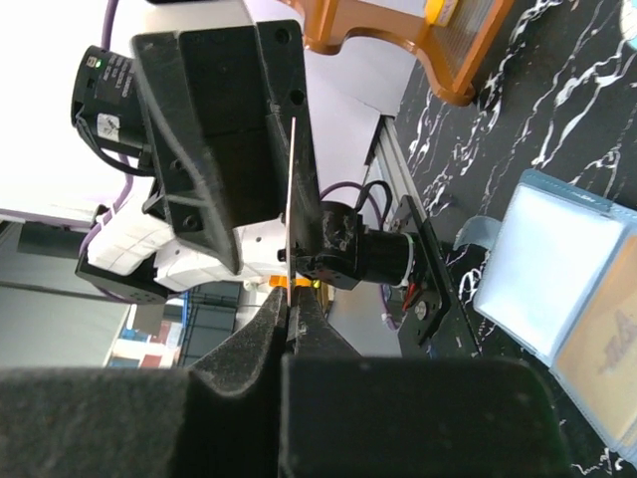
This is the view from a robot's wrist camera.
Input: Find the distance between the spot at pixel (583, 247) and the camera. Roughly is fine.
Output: 0.24 metres.
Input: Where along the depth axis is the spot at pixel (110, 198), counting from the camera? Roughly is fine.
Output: 0.77 metres.
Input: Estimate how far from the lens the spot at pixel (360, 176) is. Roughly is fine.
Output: 0.81 metres.
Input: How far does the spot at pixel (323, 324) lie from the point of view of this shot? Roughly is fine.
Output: 0.10 metres.
